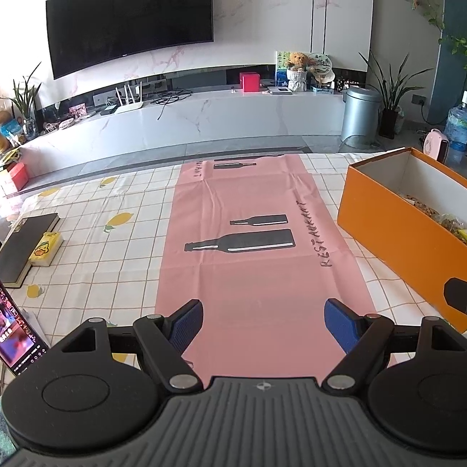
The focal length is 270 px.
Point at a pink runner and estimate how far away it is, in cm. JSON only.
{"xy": [263, 295], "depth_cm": 35.4}
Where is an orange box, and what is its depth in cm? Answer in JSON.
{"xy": [410, 242], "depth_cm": 33.3}
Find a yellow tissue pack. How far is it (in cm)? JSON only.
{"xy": [45, 250], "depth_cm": 37.6}
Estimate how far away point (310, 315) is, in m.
0.331
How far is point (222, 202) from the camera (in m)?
0.503
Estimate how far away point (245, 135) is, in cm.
174.0
